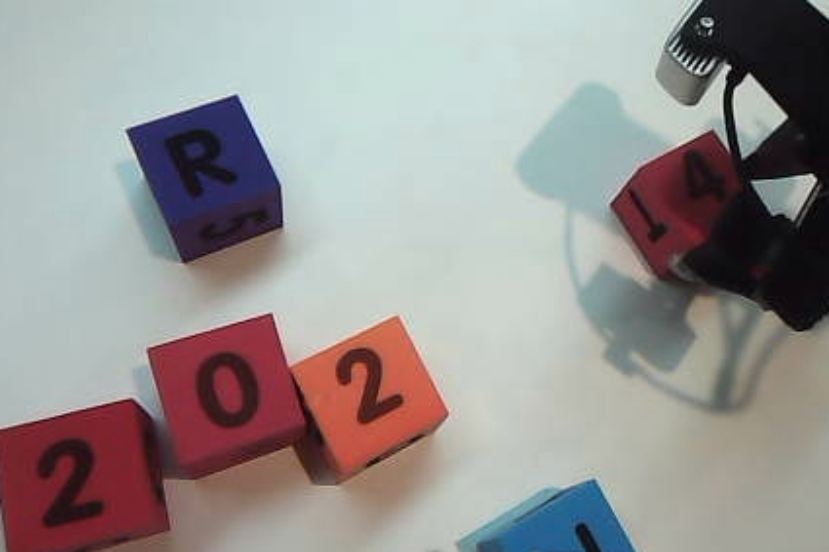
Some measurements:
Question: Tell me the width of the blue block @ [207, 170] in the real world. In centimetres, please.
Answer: Roughly 5.0 cm

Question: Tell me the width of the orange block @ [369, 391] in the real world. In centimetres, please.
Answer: Roughly 5.0 cm

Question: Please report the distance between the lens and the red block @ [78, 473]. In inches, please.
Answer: Roughly 13.4 in

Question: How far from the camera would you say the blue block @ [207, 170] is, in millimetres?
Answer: Roughly 394 mm

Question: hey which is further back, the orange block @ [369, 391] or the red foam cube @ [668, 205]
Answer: The red foam cube

